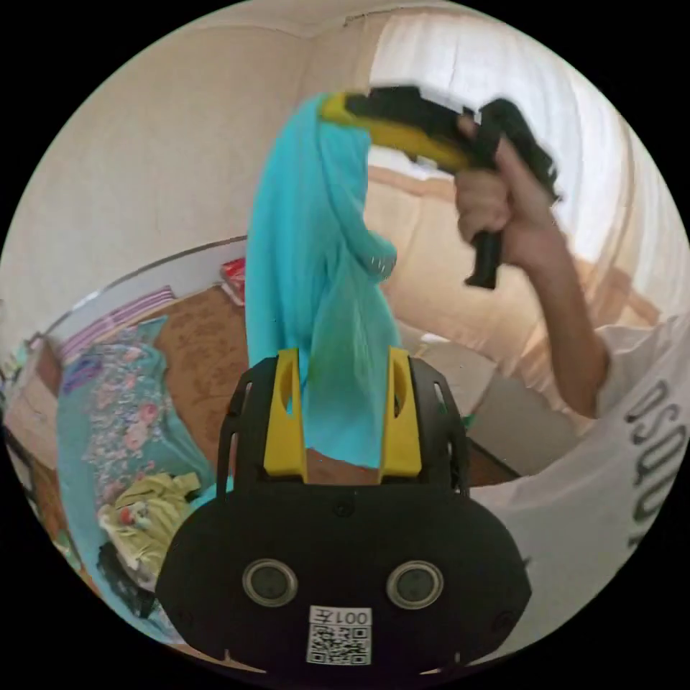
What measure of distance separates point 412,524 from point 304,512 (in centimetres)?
3.0

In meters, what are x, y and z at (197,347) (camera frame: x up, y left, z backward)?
(0.013, 0.874, -0.959)

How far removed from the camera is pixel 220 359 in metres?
0.928

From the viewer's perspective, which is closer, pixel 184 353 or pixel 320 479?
pixel 320 479

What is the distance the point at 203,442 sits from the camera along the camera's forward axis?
2.041 feet

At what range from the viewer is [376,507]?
4.6cm

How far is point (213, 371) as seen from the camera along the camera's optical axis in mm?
866

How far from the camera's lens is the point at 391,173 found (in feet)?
2.548

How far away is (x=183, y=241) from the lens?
1.065 meters

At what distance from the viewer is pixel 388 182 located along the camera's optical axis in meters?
0.806

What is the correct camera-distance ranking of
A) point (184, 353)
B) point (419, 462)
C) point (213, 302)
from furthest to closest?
point (213, 302) → point (184, 353) → point (419, 462)

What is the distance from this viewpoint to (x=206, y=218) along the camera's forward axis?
1093 mm

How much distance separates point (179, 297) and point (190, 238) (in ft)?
1.634

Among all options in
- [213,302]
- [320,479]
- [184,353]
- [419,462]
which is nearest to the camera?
[419,462]

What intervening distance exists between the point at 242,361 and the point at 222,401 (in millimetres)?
239

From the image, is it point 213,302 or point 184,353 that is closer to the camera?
point 184,353

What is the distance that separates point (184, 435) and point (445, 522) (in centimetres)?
95.6

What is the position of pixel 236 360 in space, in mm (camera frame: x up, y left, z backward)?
(-54, 587, -941)

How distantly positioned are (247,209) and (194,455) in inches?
67.59

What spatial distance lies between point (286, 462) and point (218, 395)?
3.066ft

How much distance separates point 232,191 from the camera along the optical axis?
109.3cm

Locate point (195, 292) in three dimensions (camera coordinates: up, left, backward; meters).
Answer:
(0.475, 1.300, -1.356)

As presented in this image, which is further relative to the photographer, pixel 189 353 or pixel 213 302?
pixel 213 302
